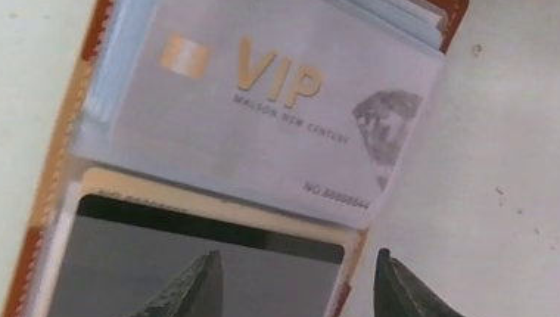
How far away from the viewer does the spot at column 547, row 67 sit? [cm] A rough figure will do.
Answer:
Approximately 23 cm
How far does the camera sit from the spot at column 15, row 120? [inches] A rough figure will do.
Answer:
Approximately 6 in
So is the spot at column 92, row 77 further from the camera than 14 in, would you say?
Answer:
No
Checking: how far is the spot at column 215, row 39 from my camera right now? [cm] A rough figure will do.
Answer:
Approximately 16 cm
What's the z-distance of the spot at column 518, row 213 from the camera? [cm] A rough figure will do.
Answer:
Approximately 25 cm
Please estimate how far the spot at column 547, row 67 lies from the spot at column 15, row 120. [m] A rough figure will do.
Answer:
Approximately 0.18 m
